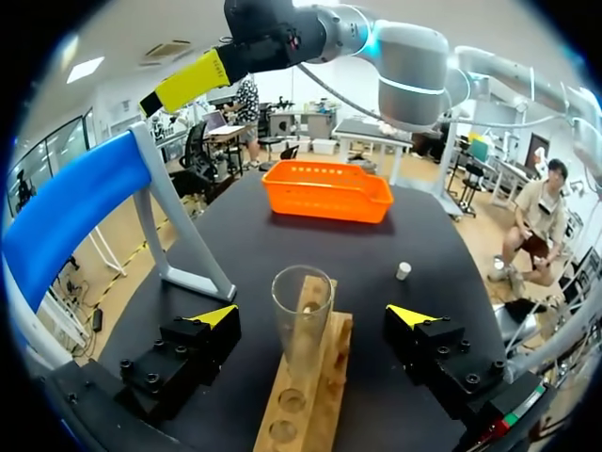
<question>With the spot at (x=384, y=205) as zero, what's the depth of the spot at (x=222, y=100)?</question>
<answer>158.4 inches</answer>
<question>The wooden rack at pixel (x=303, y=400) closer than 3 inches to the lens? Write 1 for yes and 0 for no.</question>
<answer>0</answer>
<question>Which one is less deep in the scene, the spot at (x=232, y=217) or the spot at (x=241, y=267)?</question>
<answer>the spot at (x=241, y=267)</answer>
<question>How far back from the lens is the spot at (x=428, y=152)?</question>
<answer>157.0 inches</answer>
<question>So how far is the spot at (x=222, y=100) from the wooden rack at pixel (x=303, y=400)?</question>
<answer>255.3 inches</answer>
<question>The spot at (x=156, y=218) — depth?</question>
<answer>72.2 inches</answer>
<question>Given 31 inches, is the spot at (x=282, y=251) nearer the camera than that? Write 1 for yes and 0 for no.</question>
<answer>1</answer>
